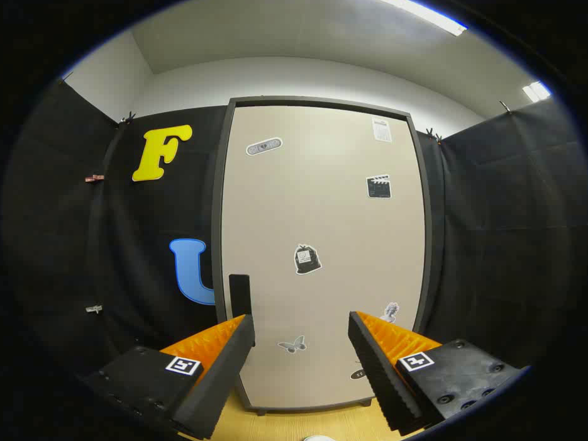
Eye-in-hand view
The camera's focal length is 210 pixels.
Quick one: point (183, 97) nearer the lens than the tall beige shoe cabinet door at (320, 245)?
No
Can you tell how far the dark upright handle at (239, 294) is from the camera? Measure in cm. Number only.
27.1
Tell me how far into the scene point (379, 312) sits, measured from the camera. Measure in cm. Number only.
27.6
Guess how far point (174, 187) is from the lens. Measure in cm. Number only.
69.0
depth of point (273, 179)
Measure in cm. Number only.
29.2
how far away is point (379, 328) from the camera in this shot
Measure in cm. Number only.
10.6
what depth is point (388, 308) at
Measure in cm. Number only.
27.7
Find the depth of point (464, 207). Measure in cm. Number only.
73.2
